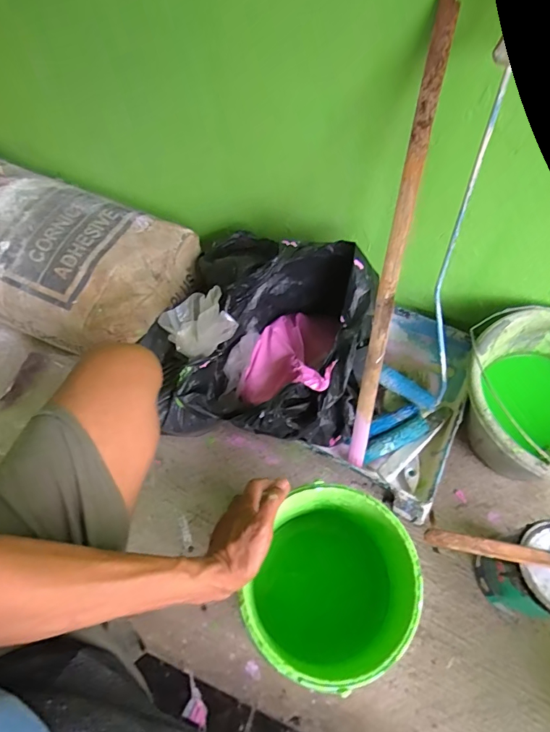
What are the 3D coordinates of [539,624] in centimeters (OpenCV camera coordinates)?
(35.7, 34.9, 58.0)

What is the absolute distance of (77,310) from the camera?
679 millimetres

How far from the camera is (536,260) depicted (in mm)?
585

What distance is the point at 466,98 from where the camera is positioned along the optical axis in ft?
1.471

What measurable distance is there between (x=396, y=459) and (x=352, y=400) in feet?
0.367

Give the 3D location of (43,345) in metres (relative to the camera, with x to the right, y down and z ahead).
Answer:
(-0.406, -0.036, 0.792)

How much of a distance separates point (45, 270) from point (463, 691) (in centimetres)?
82.6

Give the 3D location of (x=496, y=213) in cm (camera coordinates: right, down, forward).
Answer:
(28.4, -19.6, 55.4)

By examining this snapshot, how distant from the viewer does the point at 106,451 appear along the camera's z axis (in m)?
0.446

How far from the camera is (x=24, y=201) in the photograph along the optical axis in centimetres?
75.3

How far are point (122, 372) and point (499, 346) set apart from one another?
51.6cm

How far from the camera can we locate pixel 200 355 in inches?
23.92

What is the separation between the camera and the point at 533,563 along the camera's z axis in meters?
0.488

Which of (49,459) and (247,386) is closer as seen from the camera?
(49,459)

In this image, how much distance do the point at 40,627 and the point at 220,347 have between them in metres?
0.373

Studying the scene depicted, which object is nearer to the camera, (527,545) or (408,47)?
(408,47)

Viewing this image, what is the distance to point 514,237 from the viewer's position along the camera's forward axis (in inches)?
22.57

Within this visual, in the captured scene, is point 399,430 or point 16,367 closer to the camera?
point 399,430

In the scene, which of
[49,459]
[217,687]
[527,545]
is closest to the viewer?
[49,459]

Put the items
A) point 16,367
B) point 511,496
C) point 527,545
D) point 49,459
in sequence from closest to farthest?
point 49,459 < point 527,545 < point 511,496 < point 16,367

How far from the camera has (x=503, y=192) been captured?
53.0 cm

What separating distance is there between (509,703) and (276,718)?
29.3 centimetres

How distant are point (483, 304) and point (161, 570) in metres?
0.574
